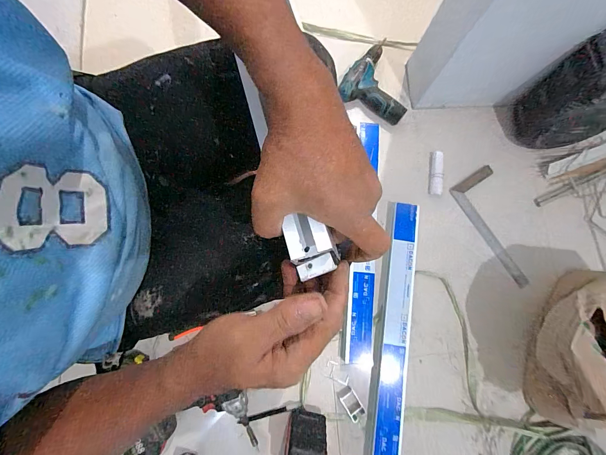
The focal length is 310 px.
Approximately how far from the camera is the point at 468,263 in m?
0.760

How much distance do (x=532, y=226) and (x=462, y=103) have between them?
1.210 ft

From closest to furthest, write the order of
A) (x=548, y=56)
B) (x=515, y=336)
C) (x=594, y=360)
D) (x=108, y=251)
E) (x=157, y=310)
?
(x=108, y=251) < (x=157, y=310) < (x=594, y=360) < (x=548, y=56) < (x=515, y=336)

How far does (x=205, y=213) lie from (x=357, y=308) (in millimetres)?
445

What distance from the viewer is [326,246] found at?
0.778 ft

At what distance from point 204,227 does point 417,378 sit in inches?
24.27

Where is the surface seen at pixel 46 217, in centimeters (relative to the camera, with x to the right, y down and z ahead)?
(-18.3, -0.7, 21.9)

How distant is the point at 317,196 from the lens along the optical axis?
8.83 inches

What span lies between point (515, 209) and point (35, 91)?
93.7 cm

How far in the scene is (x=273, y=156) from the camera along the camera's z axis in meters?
0.220

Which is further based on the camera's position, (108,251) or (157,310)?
(157,310)

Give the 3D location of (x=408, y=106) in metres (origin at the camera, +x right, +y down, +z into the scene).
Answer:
(0.287, -0.330, 0.840)

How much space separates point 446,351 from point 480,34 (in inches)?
27.00

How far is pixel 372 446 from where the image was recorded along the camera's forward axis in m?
0.661

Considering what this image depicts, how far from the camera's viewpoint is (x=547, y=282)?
0.749 m

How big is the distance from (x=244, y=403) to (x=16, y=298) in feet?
1.780

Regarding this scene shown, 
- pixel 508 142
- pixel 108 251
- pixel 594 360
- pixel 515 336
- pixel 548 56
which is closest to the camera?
pixel 108 251

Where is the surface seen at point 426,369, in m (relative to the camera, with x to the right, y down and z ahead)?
(0.287, 0.329, 0.711)

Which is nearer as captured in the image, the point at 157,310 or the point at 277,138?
the point at 277,138

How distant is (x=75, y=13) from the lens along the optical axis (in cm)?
88.2

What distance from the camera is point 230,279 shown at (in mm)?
352

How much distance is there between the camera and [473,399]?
2.309 feet

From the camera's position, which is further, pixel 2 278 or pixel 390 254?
pixel 390 254
